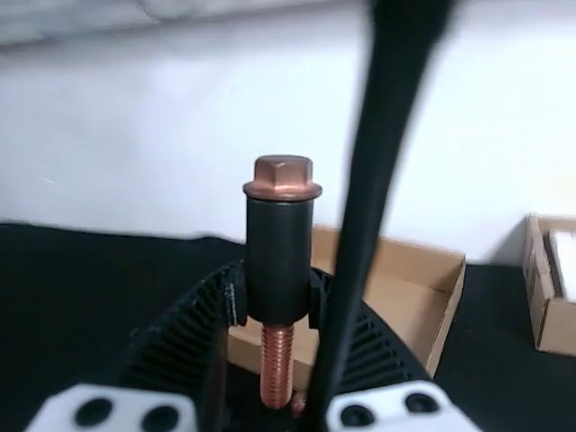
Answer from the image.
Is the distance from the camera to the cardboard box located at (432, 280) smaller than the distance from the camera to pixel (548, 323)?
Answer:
No
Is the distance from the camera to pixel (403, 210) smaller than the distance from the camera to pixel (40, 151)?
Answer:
Yes
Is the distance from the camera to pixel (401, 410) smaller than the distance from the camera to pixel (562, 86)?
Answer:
Yes
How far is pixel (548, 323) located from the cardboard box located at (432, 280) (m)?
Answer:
0.101 meters
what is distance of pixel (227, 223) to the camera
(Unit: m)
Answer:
0.518 meters
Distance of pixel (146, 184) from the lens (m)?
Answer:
0.531 meters
